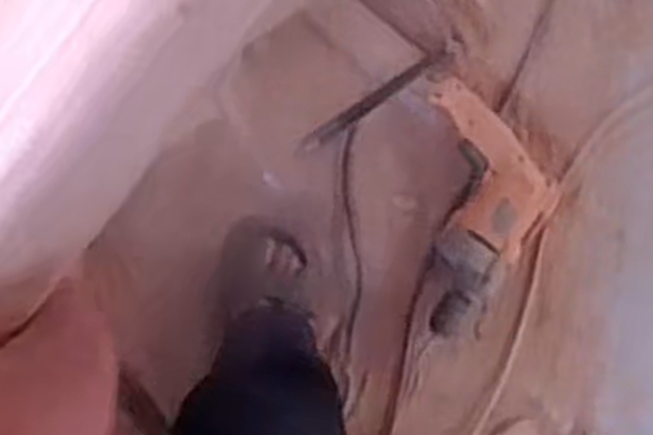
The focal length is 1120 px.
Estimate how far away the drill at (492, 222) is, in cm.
130.8
